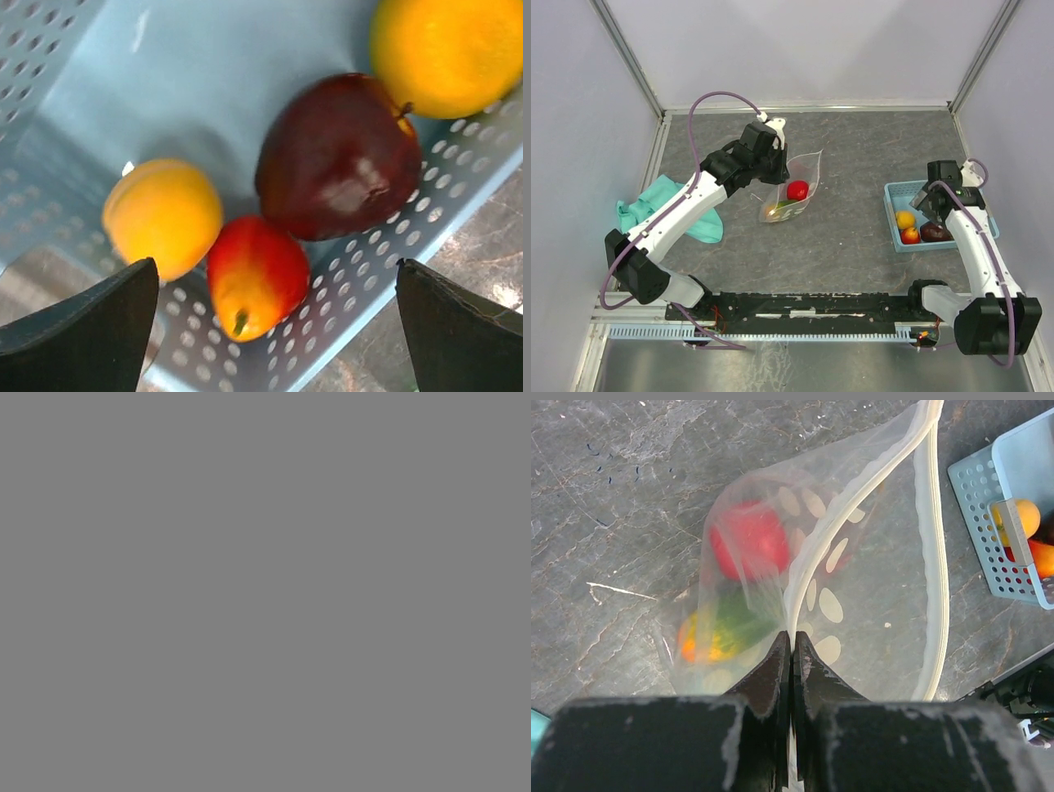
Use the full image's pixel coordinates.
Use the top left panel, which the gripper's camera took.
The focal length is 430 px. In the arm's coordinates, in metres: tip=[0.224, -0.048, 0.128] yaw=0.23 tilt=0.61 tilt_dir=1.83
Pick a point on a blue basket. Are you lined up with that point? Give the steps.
Blue basket: at (71, 60)
Spot straight below the gripper: (278, 212)
Offset right in the image ≈ -0.119 m
Offset up in the image ≈ 0.075 m
Image right, in the arm's axes = (cos(yaw), sin(yaw)) = (cos(0.23), sin(0.23)) = (0.974, 0.228)
Image up, in the arm's axes = (-sin(yaw), cos(yaw)) = (-0.228, 0.974)
Move = offset right × image right + offset up × image up = -0.119 × (0.974, 0.228) + 0.075 × (-0.228, 0.974) = (-0.133, 0.046) m
New position = tip + move = (0.224, -0.048) + (-0.133, 0.046) = (0.091, -0.002) m
Length of the move = √((-0.133)² + 0.046²) = 0.141 m
Lined up (within 0.02 m)? 0.141 ≥ 0.02, so no
